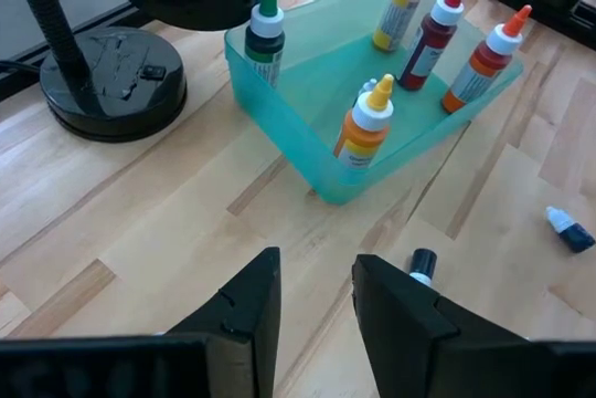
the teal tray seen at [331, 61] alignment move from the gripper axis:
right: 1.5in and up: 2.7in
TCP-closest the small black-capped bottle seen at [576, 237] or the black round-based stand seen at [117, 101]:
the black round-based stand
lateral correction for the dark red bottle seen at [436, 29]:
right
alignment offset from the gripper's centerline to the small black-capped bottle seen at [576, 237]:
right: 10.0in and down: 3.4in
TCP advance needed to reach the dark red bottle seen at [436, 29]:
11.4in
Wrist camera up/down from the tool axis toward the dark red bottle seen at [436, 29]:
up
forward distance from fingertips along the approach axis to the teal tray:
13.9in
